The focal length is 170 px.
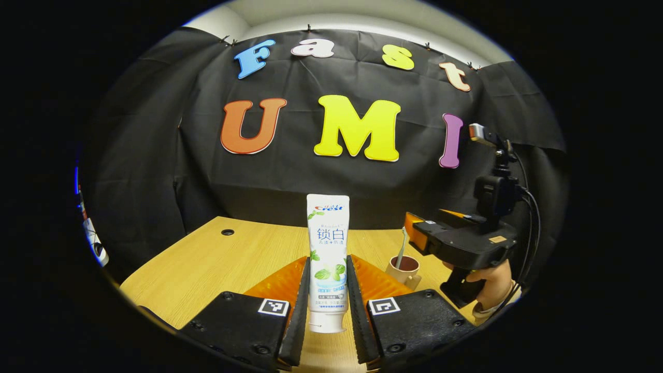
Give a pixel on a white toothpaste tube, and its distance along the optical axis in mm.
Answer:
(328, 244), 123 mm

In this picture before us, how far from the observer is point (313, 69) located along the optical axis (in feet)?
1.823

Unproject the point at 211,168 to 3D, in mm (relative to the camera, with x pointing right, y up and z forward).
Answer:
(-496, 108, 566)

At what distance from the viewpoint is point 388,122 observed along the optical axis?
23.58 inches

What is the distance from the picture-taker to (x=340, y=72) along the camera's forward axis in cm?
56.2

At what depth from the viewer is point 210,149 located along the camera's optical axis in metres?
0.546

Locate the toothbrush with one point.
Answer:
(403, 247)

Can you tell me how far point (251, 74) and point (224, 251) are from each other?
849mm

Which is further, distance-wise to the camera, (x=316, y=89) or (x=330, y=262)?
(x=316, y=89)

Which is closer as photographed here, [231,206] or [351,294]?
[351,294]

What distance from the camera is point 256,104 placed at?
0.574 meters

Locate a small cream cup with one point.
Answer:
(403,268)

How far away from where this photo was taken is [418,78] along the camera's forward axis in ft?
1.750

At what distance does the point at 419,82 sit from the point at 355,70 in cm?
31.9

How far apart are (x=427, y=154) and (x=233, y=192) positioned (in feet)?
2.802

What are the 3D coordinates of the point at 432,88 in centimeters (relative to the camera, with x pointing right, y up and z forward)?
(51.3, 56.9, 53.9)

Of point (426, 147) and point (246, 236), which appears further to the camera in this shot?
point (426, 147)

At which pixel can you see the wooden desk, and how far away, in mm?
(228,263), 339 mm

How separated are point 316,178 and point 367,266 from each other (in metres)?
0.547

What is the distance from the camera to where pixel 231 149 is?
1.903 ft

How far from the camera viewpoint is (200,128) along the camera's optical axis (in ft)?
1.628
